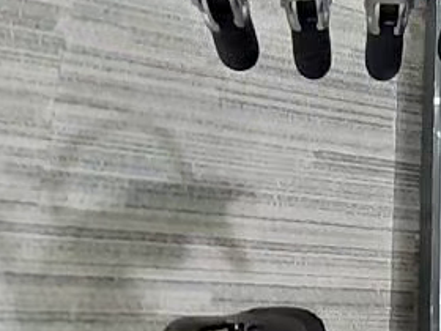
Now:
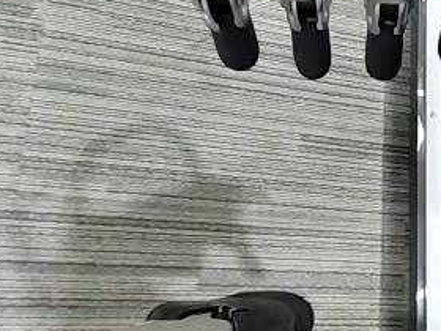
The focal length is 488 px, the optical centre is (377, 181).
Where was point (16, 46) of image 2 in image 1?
[38, 60]
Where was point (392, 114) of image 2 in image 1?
[405, 132]
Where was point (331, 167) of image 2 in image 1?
[343, 184]
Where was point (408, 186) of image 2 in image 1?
[419, 204]
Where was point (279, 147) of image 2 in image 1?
[293, 163]
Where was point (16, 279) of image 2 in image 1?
[36, 293]
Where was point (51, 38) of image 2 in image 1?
[73, 52]
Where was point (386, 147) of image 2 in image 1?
[398, 164]
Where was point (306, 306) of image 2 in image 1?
[318, 323]
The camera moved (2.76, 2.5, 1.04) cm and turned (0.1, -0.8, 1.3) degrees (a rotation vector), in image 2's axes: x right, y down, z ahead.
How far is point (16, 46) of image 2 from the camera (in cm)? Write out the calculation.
Same point in image 1: (38, 60)
Lens distortion: small
Without the rotation = (38, 60) rotated by (-0.1, 0.8, -1.3) degrees = (46, 70)
Disparity in x = 46 - 16 = 30 px
Pixels from centre = 46 - 377 = -331 px
Depth = (focal length · move right - pixels from centre · move ahead) / disparity = (488 · 2.76 - (-331) · 1.04) / 30 = (1346.88 - (-344.24)) / 30 = 1691.12 / 30 = 56.4 cm
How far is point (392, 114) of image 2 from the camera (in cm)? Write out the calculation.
Same point in image 1: (405, 132)
Lens distortion: small
Without the rotation = (405, 132) rotated by (-0.1, 0.8, -1.3) degrees = (411, 132)
Disparity in x = 411 - 392 = 19 px
Pixels from centre = 411 - 377 = 34 px
Depth = (focal length · move right - pixels from centre · move ahead) / disparity = (488 · 2.76 - 34 · 1.04) / 19 = (1346.88 - 35.36) / 19 = 1311.52 / 19 = 69.0 cm
